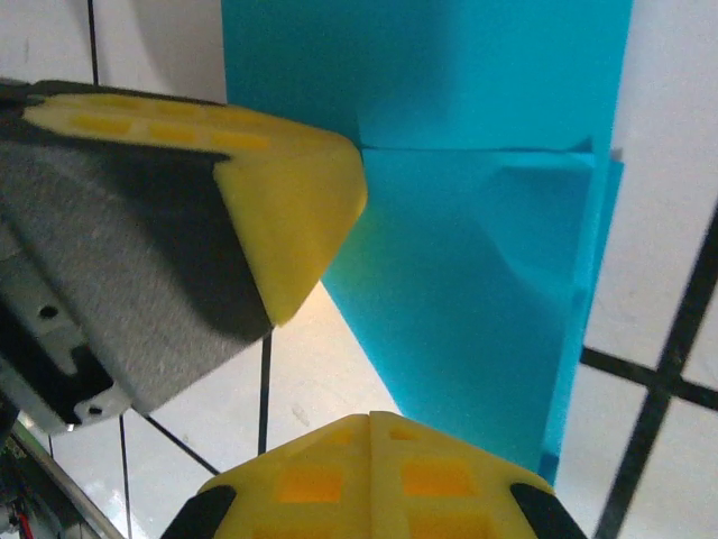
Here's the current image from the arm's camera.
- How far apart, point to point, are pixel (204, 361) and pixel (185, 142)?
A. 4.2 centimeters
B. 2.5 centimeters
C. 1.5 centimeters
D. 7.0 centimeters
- A. 4.2 centimeters
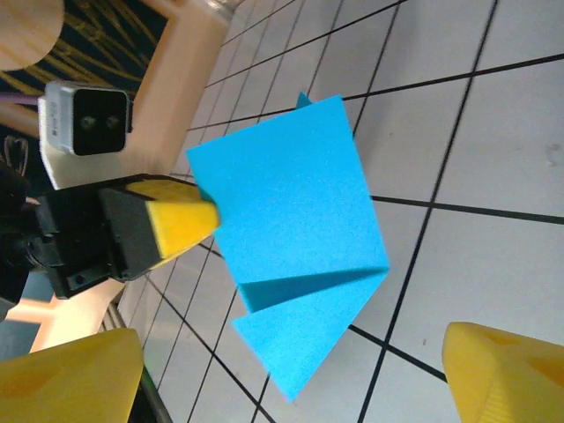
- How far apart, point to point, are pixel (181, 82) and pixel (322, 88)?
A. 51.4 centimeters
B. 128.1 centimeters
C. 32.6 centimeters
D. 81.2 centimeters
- A. 51.4 centimeters
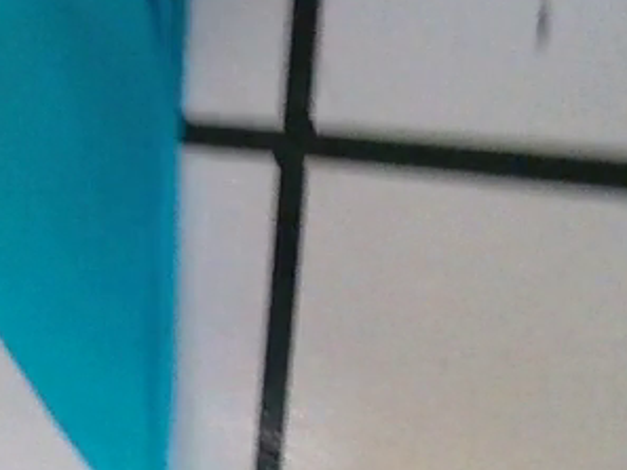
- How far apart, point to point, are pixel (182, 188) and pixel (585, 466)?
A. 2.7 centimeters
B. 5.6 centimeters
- B. 5.6 centimeters
